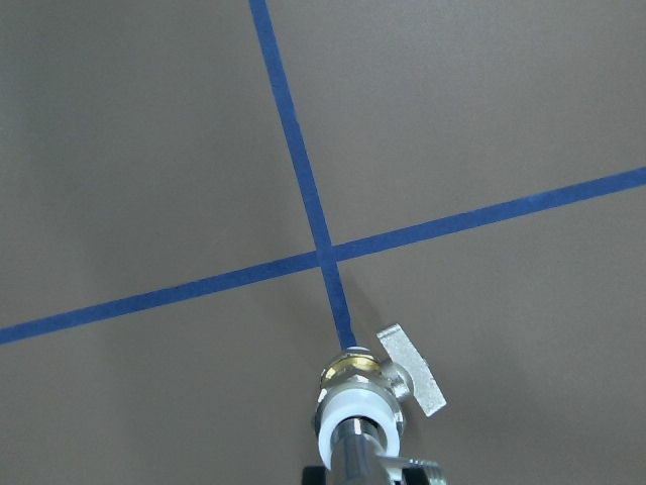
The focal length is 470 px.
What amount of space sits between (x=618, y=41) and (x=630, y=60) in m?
0.01

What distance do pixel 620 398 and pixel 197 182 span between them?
283 mm

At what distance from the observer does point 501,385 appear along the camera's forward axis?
0.28 metres

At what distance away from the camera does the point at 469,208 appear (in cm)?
27.5

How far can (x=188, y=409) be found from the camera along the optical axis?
0.962 feet

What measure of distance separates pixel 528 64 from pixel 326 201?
141 mm

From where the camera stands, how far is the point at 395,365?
0.745 ft

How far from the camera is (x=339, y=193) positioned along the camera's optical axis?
0.28m

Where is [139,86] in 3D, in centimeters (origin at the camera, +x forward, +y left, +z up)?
(28.8, 11.4, 9.6)

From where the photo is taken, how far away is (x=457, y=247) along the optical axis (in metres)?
0.28

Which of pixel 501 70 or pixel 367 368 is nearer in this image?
pixel 367 368

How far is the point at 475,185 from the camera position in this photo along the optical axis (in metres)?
0.27

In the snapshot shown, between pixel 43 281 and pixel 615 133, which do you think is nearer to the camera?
pixel 615 133

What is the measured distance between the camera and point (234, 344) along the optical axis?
289 mm

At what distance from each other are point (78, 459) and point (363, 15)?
331 mm

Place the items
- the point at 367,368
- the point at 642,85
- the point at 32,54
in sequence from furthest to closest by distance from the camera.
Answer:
the point at 32,54 → the point at 642,85 → the point at 367,368

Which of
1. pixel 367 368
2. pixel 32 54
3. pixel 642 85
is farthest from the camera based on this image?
pixel 32 54

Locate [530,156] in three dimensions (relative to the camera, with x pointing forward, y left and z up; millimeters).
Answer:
(271, -121, 49)

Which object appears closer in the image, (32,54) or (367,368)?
(367,368)

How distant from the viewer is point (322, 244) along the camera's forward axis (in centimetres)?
28.3

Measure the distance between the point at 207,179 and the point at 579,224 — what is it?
223 millimetres

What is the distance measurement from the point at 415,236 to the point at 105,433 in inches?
9.17

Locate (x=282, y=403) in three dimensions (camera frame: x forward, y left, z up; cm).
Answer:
(28.8, 2.5, -10.1)
